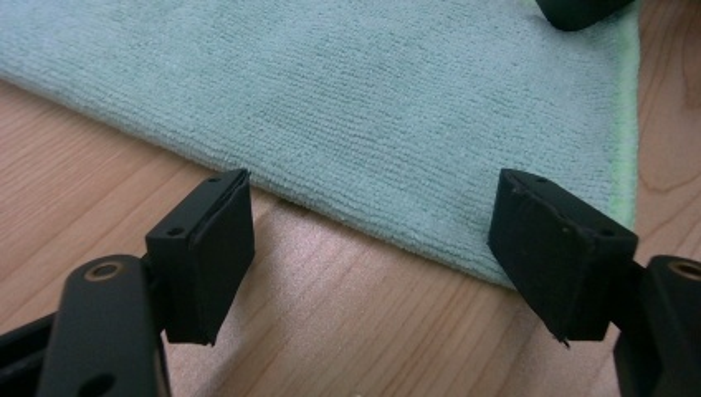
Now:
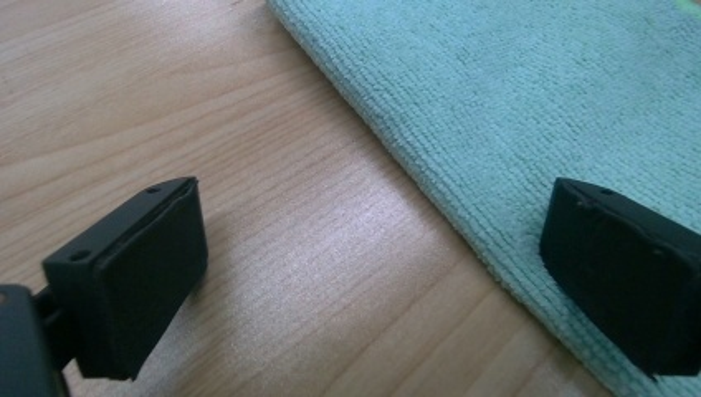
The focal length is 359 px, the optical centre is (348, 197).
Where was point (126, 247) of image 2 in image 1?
on the gripper
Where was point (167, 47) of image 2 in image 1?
out of view
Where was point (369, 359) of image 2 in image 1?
out of view
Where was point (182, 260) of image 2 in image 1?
on the gripper
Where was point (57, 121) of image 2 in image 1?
out of view
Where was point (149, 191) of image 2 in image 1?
on the gripper
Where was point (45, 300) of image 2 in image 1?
on the gripper
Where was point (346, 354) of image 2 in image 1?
out of view
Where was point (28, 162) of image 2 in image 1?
out of view
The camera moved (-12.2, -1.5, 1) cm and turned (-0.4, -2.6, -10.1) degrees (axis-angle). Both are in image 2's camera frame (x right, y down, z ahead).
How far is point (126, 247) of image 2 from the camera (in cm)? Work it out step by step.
Match in image 1: it moves with the camera, so can't triangulate
Depth ≈ 5.9 cm
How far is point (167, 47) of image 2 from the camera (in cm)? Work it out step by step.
Match in image 1: out of view, so can't triangulate
Depth ≈ 12.6 cm
